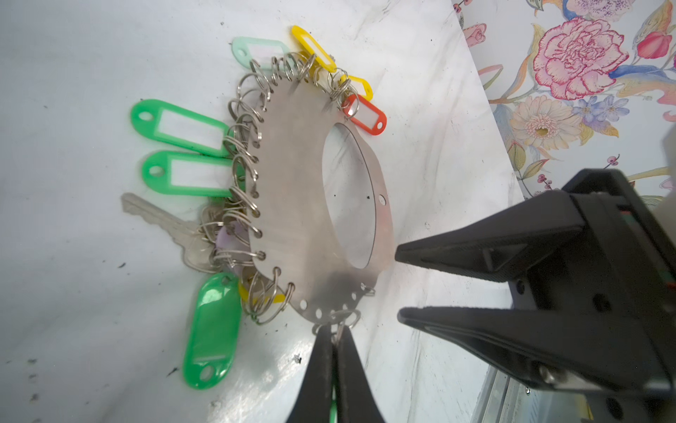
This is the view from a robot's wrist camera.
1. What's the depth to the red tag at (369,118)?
~23.4 centimetres
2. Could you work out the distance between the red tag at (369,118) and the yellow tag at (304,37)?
~8.7 centimetres
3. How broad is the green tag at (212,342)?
~2.2 centimetres
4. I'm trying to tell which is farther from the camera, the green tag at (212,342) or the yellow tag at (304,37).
the yellow tag
